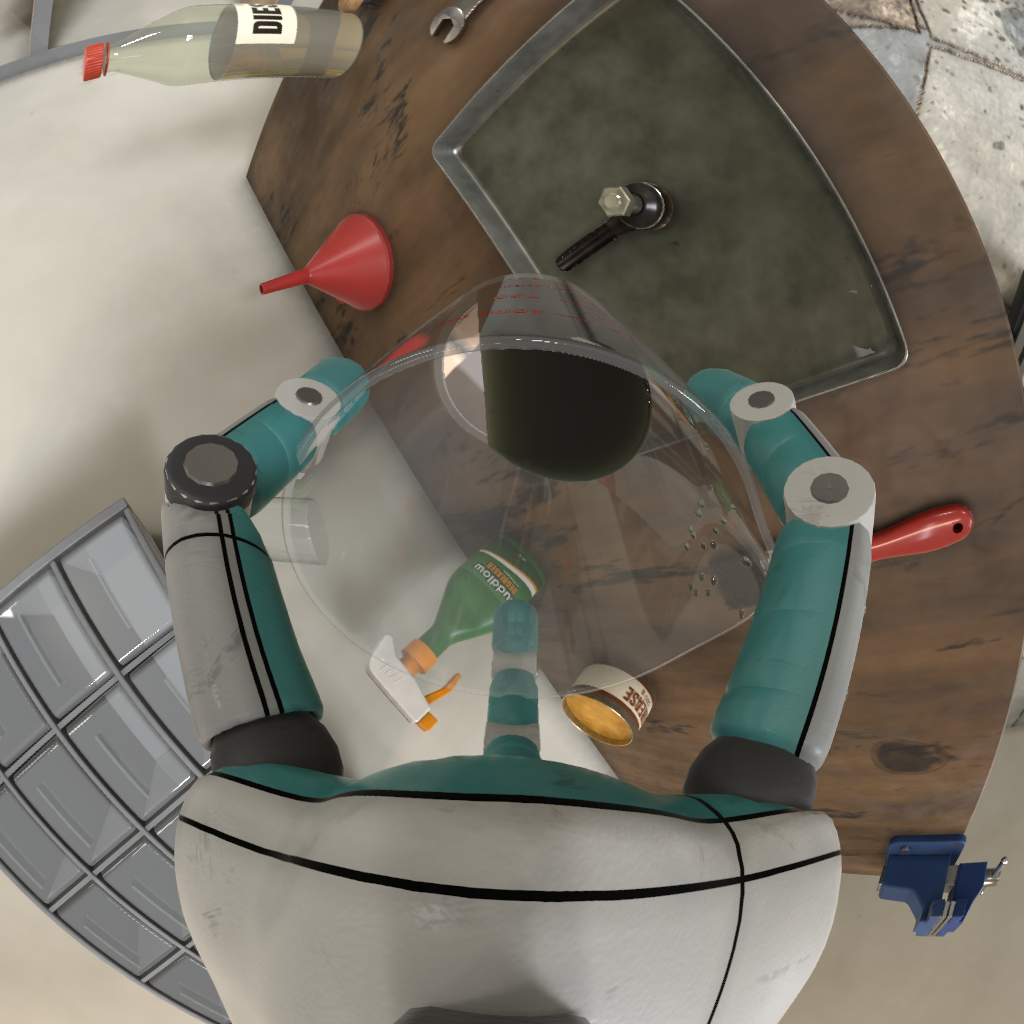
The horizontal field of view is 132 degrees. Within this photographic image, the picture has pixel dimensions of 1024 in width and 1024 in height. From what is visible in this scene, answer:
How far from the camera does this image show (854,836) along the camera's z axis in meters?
0.395

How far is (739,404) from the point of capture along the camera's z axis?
0.093 metres

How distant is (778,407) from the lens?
85 mm

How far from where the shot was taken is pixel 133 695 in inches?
8.31

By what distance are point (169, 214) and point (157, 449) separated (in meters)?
0.358

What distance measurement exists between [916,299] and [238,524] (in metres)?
0.323

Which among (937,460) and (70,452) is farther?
(70,452)

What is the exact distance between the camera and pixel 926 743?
27.3cm

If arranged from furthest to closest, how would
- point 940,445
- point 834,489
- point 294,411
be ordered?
point 940,445 > point 294,411 > point 834,489

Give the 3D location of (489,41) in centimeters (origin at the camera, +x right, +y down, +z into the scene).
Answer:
(-1.8, -36.8, 20.6)

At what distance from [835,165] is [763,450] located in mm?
239

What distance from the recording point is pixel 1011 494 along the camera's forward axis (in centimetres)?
16.0

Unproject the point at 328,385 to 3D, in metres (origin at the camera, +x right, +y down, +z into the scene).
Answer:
(-0.045, -0.031, 0.100)

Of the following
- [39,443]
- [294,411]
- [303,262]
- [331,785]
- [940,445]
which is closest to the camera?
[331,785]

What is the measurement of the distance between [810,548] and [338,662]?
50.5 cm

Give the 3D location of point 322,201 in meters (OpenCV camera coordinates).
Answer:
(-0.225, -0.369, 0.405)

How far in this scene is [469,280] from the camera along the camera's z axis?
358mm

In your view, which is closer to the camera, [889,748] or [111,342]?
[889,748]

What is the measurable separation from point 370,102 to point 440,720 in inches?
28.31

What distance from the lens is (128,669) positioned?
215 millimetres

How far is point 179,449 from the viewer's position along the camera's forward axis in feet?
0.206

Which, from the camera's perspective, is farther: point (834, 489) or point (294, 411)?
point (294, 411)

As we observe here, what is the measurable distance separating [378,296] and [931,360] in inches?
19.23
